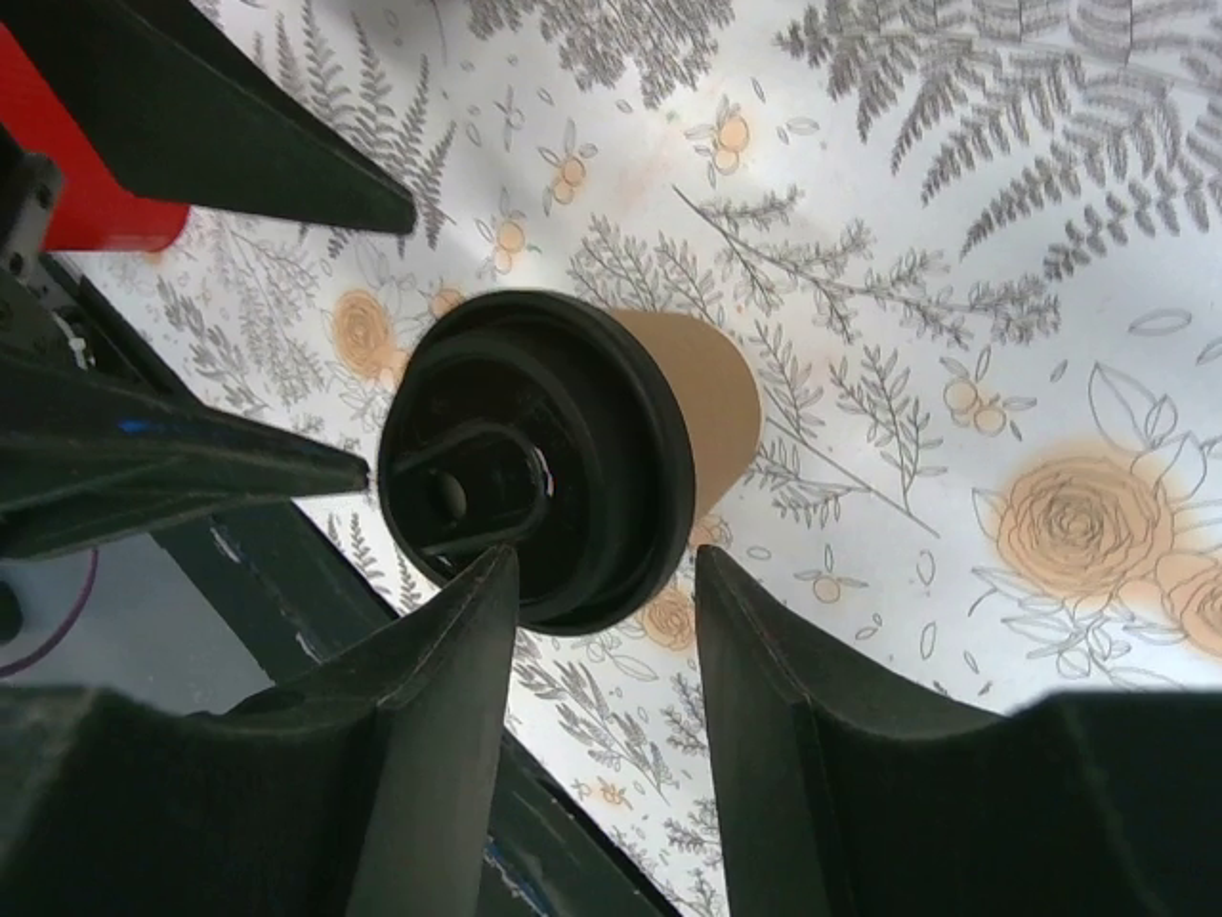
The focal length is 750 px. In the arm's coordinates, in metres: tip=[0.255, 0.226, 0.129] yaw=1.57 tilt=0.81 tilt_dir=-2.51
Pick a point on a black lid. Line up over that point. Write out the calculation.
Black lid: pixel (537, 434)
Spot straight below the gripper: (663, 529)
Gap right in the image ≈ -0.025 m
Gap up in the image ≈ 0.021 m
Image right, in the arm's axes = (cos(yaw), sin(yaw)) = (cos(1.57), sin(1.57)) = (0.001, 1.000)
Image up, in the arm's axes = (-sin(yaw), cos(yaw)) = (-1.000, 0.001)
Move = gap right × image right + gap up × image up = -0.025 × (0.001, 1.000) + 0.021 × (-1.000, 0.001) = (-0.021, -0.025) m
Goal = tip + move = (0.255, 0.226) + (-0.021, -0.025) = (0.234, 0.201) m
Distance to move = √((-0.021)² + (-0.025)²) = 0.033 m
Lined up to begin with (within 0.02 m)? 0.033 ≥ 0.02, so no
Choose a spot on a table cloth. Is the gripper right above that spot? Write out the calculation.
Table cloth: pixel (944, 209)
Spot straight below the gripper: (663, 529)
Gap right in the image ≈ 0.038 m
Gap up in the image ≈ 0.074 m
Image right, in the arm's axes = (cos(yaw), sin(yaw)) = (cos(1.57), sin(1.57)) = (0.001, 1.000)
Image up, in the arm's axes = (-sin(yaw), cos(yaw)) = (-1.000, 0.001)
Move = gap right × image right + gap up × image up = 0.038 × (0.001, 1.000) + 0.074 × (-1.000, 0.001) = (-0.074, 0.038) m
Goal = tip + move = (0.255, 0.226) + (-0.074, 0.038) = (0.181, 0.264) m
Distance to move = √((-0.074)² + 0.038²) = 0.083 m
Lined up (within 0.02 m)? 0.083 ≥ 0.02, so no
